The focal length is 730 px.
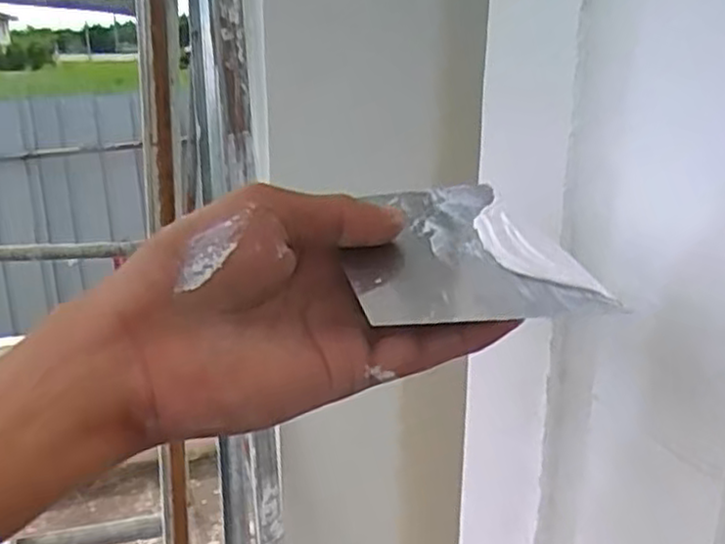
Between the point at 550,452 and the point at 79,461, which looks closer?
the point at 79,461

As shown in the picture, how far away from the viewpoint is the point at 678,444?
1.003 ft

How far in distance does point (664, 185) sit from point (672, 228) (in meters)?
0.018

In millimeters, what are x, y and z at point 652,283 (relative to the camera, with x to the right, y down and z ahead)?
(120, 5, 302)

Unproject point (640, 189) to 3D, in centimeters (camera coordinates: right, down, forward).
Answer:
(11.8, -3.5, 30.9)

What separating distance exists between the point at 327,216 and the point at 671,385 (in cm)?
16.1

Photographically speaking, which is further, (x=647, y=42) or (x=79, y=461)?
(x=647, y=42)

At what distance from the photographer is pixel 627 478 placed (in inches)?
13.47

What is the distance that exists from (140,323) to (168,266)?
0.019 m

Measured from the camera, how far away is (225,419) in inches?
8.96

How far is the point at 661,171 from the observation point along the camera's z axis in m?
0.298

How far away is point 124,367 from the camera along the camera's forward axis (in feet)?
0.715

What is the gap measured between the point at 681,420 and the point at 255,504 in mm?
850

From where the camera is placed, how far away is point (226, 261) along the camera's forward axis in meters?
0.232

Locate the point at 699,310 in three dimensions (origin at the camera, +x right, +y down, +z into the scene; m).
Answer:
(0.131, 0.015, 0.283)

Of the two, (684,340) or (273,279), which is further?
(684,340)

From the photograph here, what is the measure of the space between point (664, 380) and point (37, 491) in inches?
9.57

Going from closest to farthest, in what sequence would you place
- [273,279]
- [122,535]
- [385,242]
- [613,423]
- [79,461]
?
[79,461] < [273,279] < [385,242] < [613,423] < [122,535]

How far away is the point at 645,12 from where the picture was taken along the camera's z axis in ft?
0.989

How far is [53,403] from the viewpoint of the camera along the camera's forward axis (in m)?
0.220

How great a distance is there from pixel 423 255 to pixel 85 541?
1.230m

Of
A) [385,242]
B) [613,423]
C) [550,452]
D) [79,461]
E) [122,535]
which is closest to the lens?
[79,461]

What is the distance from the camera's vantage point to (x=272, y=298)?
262 mm
